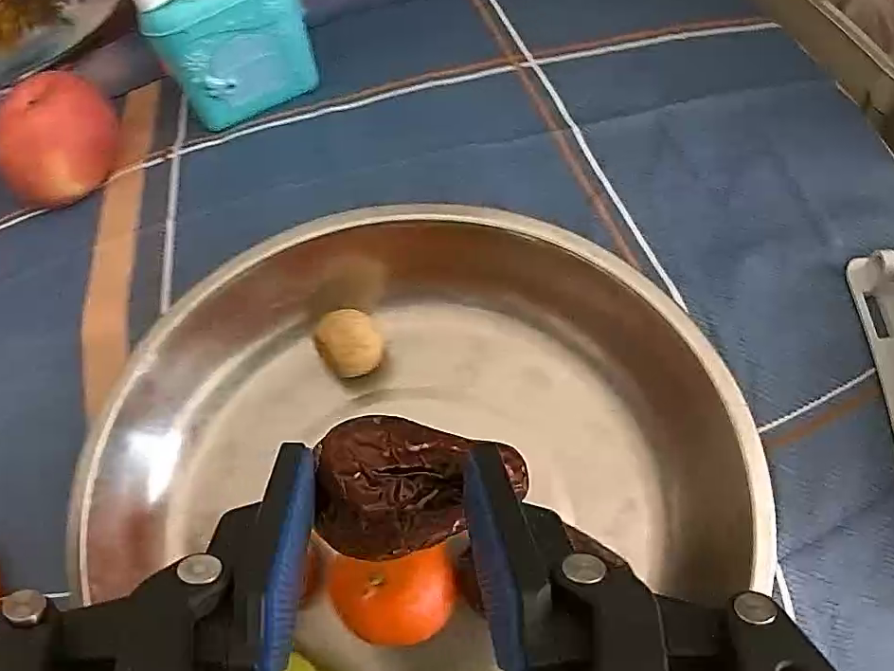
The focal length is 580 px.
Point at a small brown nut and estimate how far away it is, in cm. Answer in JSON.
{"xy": [346, 337], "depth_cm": 20.6}
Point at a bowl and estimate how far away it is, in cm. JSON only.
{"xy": [525, 337], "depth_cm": 21.0}
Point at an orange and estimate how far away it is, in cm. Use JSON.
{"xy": [403, 598], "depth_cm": 14.9}
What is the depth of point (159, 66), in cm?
34.0
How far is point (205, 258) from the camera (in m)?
0.252
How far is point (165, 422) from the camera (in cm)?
20.8
